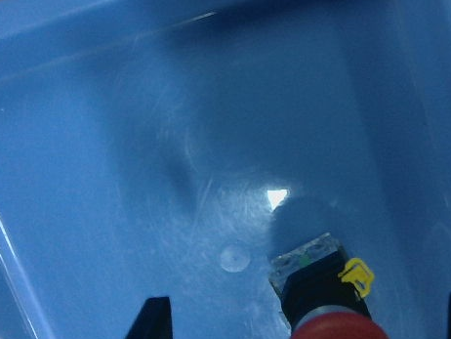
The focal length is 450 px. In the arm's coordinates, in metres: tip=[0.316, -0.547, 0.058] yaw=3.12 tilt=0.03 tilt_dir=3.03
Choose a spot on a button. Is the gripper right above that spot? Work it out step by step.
Button: pixel (332, 317)
Spot straight below the gripper: (306, 304)
Gap right in the picture ≈ 0.008 m
Gap up in the picture ≈ 0.001 m
Picture right, in the arm's axes = (cos(yaw), sin(yaw)) = (cos(3.12), sin(3.12)) = (-1.000, 0.022)
Picture up, in the arm's axes = (-sin(yaw), cos(yaw)) = (-0.022, -1.000)
Move = gap right * picture right + gap up * picture up = 0.008 * (-1.000, 0.022) + 0.001 * (-0.022, -1.000) = (-0.008, -0.001) m
Goal = tip + move = (0.316, -0.547) + (-0.008, -0.001) = (0.308, -0.548) m
Distance to move = sqrt((-0.008)^2 + (-0.001)^2) = 0.008 m
Lined up (within 0.02 m)? 0.008 < 0.02, so yes
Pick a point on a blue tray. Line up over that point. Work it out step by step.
Blue tray: pixel (152, 102)
Spot straight below the gripper: (306, 304)
Gap right in the picture ≈ -0.063 m
Gap up in the picture ≈ 0.071 m
Picture right, in the arm's axes = (cos(yaw), sin(yaw)) = (cos(3.12), sin(3.12)) = (-1.000, 0.022)
Picture up, in the arm's axes = (-sin(yaw), cos(yaw)) = (-0.022, -1.000)
Move = gap right * picture right + gap up * picture up = -0.063 * (-1.000, 0.022) + 0.071 * (-0.022, -1.000) = (0.061, -0.072) m
Goal = tip + move = (0.316, -0.547) + (0.061, -0.072) = (0.377, -0.619) m
Distance to move = sqrt(0.061^2 + (-0.072)^2) = 0.094 m
Lined up before moving (within 0.02 m)? 0.094 >= 0.02, so no
